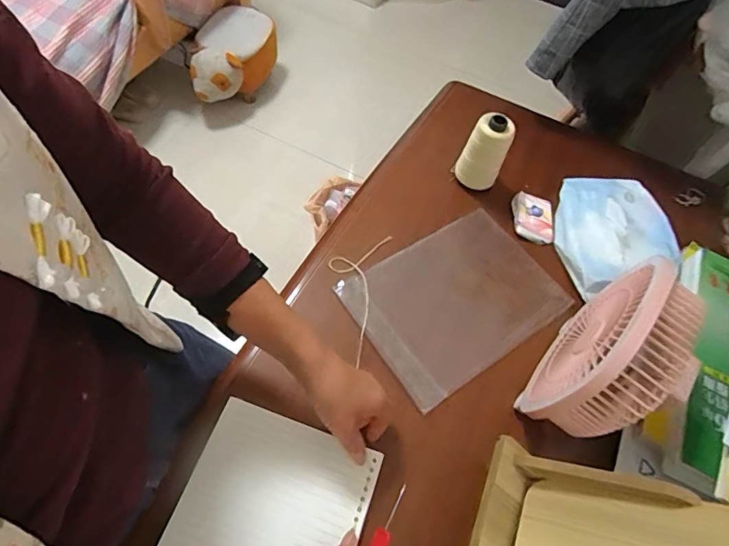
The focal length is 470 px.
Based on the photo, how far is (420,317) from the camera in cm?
59.7

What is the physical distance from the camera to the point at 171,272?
15.57 inches

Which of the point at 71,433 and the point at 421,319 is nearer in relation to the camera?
the point at 71,433

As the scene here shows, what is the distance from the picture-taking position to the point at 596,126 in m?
0.880

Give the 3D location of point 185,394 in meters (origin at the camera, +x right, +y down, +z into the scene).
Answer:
(-0.187, 0.127, 0.489)

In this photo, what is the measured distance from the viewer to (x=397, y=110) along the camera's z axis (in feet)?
8.267

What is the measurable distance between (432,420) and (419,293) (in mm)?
162

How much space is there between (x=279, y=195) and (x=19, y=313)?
1.729 metres

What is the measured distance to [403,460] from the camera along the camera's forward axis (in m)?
0.505

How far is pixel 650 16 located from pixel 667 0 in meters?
0.162

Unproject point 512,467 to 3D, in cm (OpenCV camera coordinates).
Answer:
(13.8, 18.1, 44.6)

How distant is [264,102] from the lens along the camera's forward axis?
2.058m

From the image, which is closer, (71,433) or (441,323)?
(71,433)

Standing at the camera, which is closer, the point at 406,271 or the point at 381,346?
the point at 381,346

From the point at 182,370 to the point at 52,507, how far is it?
22.4 centimetres

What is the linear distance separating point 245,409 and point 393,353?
179mm

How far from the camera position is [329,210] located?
1.395m

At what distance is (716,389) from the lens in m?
0.515

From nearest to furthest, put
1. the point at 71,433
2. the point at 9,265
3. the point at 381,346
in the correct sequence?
the point at 9,265
the point at 71,433
the point at 381,346

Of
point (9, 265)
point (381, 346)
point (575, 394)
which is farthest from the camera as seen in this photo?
point (381, 346)

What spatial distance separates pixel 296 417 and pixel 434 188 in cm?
40.0

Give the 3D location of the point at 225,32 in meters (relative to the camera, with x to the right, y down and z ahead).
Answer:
(-0.554, -0.961, 1.828)

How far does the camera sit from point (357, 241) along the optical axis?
654mm
